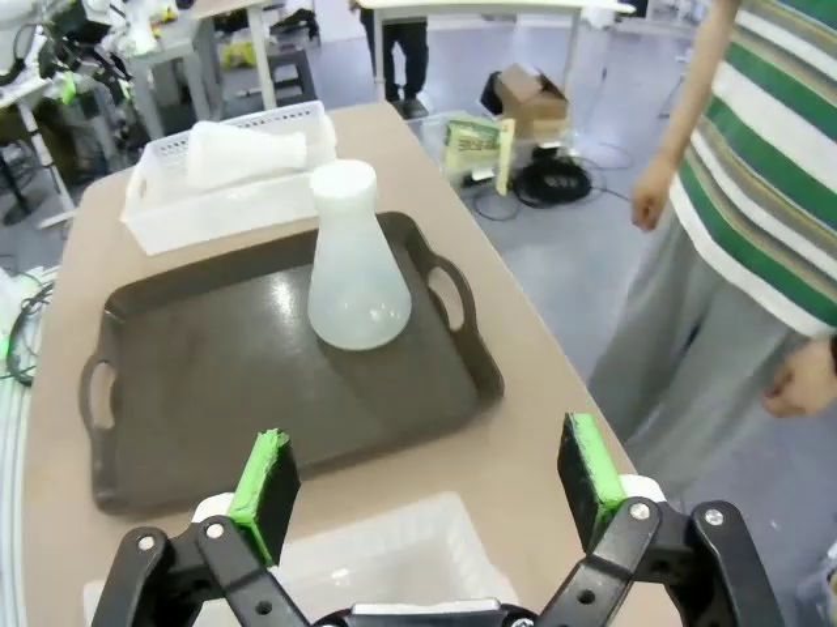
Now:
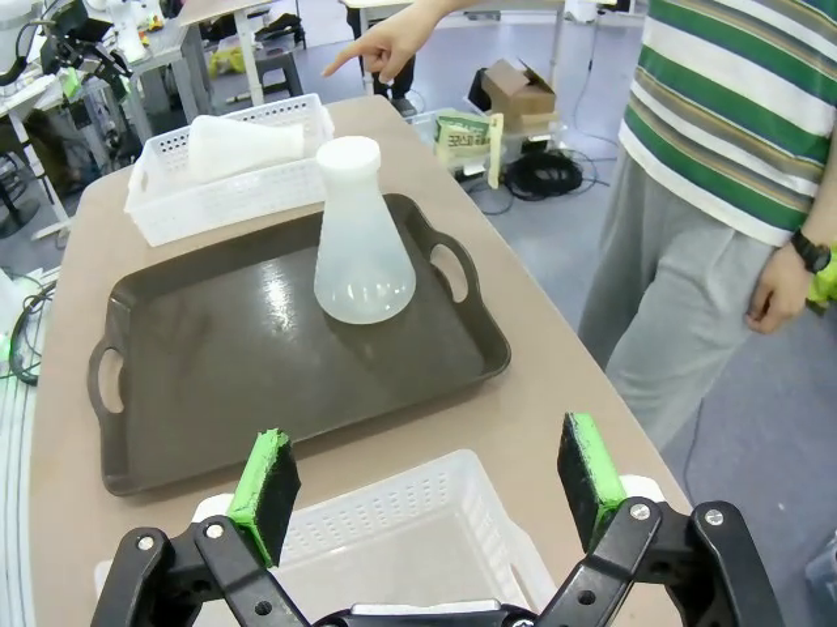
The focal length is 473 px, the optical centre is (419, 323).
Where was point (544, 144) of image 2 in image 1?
[555, 150]
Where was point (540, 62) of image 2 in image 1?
[554, 67]
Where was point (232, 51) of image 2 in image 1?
[245, 44]
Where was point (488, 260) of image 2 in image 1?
[487, 285]
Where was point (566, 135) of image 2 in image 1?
[577, 142]
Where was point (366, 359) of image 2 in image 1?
[358, 387]
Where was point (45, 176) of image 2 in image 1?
[52, 166]
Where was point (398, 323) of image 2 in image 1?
[391, 349]
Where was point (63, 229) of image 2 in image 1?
[69, 219]
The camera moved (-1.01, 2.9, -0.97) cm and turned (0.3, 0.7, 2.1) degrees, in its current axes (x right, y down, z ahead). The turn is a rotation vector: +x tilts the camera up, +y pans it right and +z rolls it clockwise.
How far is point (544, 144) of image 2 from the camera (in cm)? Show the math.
Match in image 1: (555, 150)
Lens distortion: too large to triangulate
Depth ≈ 219.2 cm
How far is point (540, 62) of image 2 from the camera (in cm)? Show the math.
Match in image 1: (554, 67)
Lens distortion: too large to triangulate
Depth ≈ 318.8 cm
